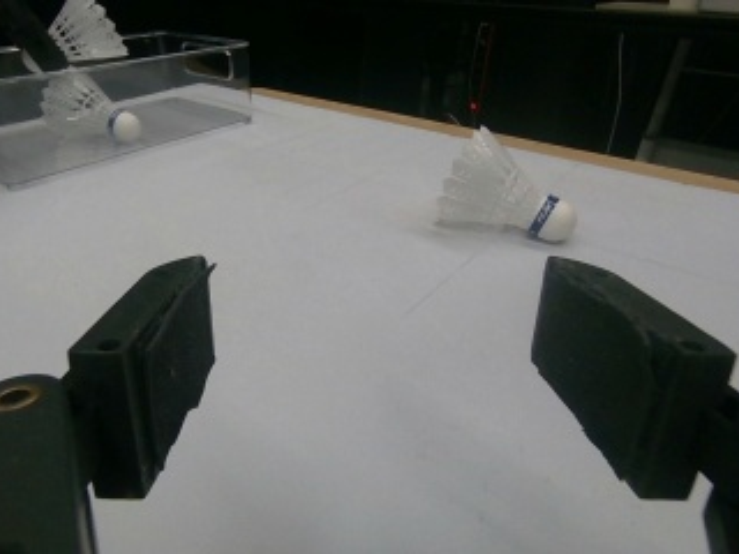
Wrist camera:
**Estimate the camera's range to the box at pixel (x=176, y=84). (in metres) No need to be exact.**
0.44 metres or so.

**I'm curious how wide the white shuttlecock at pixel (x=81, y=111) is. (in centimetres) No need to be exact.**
4 centimetres, roughly.

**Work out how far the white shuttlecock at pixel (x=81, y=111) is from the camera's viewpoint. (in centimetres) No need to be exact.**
The white shuttlecock at pixel (x=81, y=111) sits about 39 centimetres away.

